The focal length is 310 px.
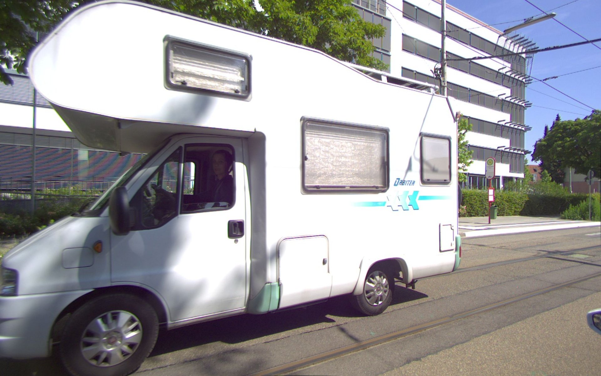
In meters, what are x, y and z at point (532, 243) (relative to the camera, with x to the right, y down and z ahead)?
(7.63, 1.71, 10.23)

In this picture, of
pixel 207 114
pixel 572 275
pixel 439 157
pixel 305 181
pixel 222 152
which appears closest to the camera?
pixel 207 114

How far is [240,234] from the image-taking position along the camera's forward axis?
298cm

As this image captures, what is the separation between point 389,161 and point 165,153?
2.93m

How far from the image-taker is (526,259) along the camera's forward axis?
754 centimetres

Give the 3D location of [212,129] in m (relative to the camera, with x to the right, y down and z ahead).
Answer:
(-0.80, -0.51, 2.70)

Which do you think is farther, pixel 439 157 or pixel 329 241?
pixel 439 157

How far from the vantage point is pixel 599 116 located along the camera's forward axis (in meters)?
24.4

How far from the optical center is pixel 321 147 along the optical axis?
3.30 m

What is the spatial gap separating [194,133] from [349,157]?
68.5 inches

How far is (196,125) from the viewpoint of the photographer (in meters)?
2.64

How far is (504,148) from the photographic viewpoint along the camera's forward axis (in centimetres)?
3932

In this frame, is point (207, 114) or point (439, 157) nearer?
point (207, 114)

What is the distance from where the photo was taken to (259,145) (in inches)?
125

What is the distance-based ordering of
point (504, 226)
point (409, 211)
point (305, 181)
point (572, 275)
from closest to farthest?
point (305, 181)
point (409, 211)
point (572, 275)
point (504, 226)

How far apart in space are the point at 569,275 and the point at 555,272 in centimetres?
23

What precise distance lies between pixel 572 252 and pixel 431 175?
298 inches

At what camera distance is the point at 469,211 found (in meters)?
4.72

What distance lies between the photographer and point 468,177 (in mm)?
4680

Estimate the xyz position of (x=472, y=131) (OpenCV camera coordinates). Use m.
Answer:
(2.61, -0.86, 4.73)

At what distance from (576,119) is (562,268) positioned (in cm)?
3129

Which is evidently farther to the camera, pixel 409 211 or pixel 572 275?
pixel 572 275

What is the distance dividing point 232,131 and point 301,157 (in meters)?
0.81
